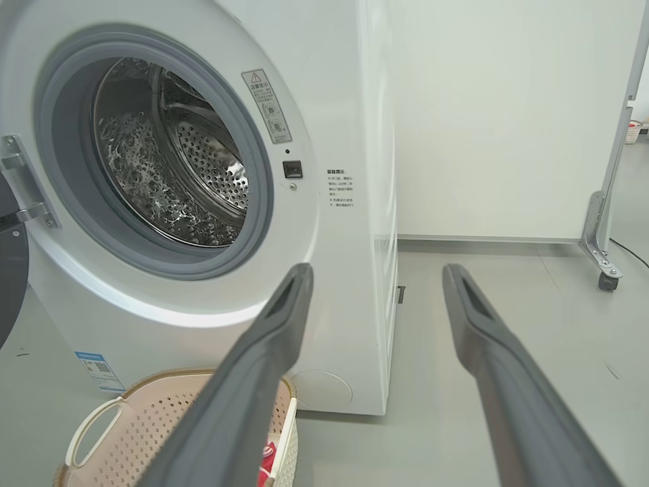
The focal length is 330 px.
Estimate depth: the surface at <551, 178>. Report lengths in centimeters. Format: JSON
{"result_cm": 89.5}
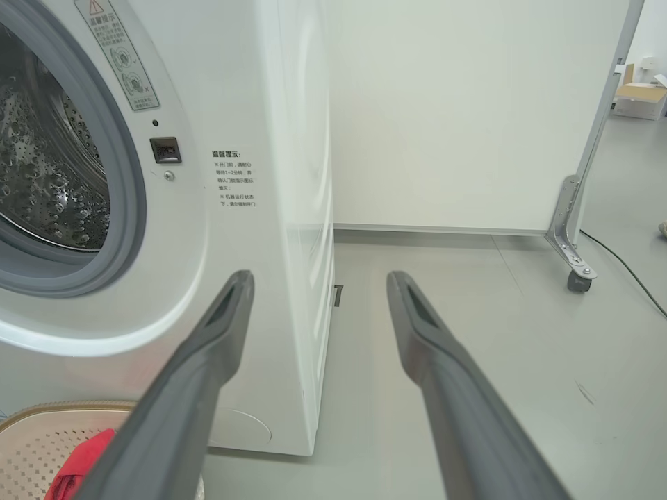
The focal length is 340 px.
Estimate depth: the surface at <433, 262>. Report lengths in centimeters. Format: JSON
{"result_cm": 98.3}
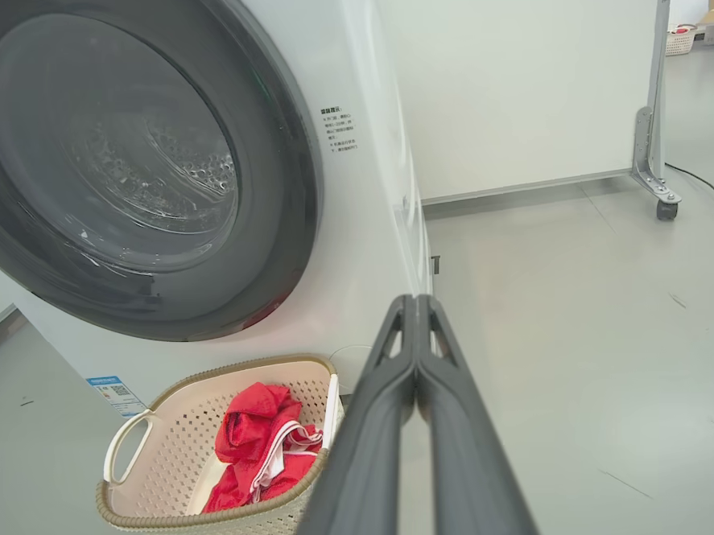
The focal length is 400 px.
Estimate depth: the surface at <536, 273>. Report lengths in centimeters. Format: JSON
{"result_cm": 85.6}
